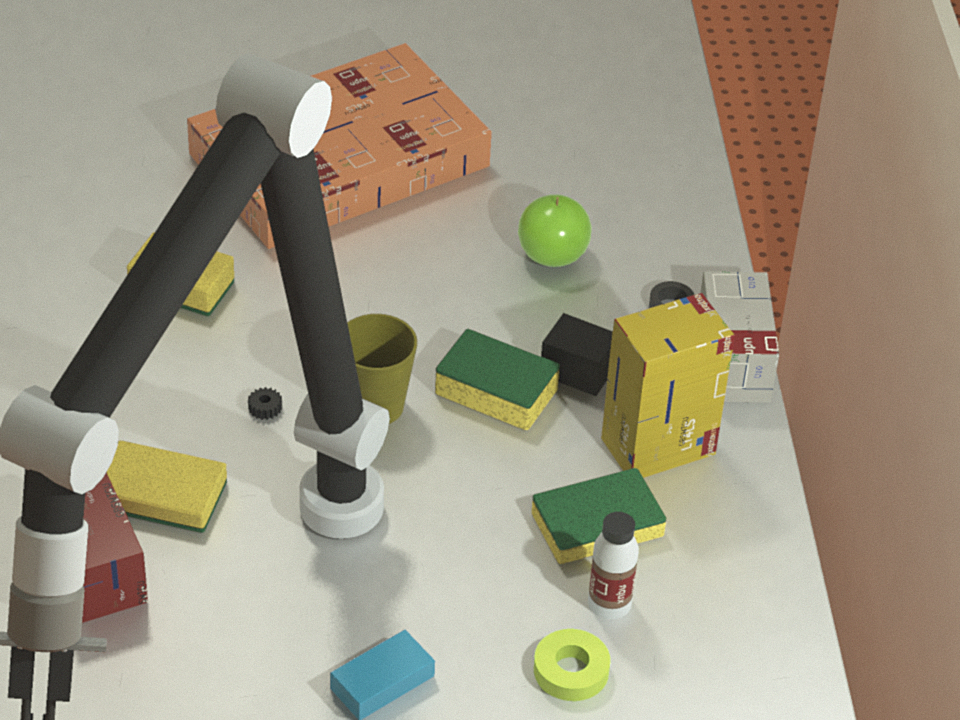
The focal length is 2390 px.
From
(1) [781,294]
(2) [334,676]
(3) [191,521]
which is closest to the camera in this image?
(2) [334,676]

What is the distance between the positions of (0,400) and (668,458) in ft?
2.254

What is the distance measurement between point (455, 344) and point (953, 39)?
647 mm

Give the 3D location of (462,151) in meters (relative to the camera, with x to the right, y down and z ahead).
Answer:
(-0.020, -0.237, 2.711)

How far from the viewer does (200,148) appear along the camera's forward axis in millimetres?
2708

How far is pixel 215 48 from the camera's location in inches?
113.82

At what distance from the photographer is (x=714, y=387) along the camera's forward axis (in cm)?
236.3

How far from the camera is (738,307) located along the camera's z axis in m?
2.494

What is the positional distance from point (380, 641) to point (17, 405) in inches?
21.33

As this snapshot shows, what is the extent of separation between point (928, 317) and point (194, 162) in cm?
85.4

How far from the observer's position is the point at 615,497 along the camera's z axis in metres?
2.357

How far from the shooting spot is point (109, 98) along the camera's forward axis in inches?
110.80

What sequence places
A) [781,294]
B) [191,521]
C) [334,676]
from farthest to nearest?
[781,294], [191,521], [334,676]

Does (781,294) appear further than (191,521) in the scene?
Yes

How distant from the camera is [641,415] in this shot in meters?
2.342

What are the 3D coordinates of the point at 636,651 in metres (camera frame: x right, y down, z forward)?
(0.148, 0.275, 2.254)

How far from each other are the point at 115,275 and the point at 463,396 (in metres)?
0.422

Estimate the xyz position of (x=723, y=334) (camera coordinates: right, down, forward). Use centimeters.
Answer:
(23.7, -2.5, 232.1)

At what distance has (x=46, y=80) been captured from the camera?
2834 millimetres

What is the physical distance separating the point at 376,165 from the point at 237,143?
80.3cm

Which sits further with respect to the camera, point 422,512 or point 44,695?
point 422,512

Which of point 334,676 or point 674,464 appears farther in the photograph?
point 674,464

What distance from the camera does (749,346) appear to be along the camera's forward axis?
2453 millimetres
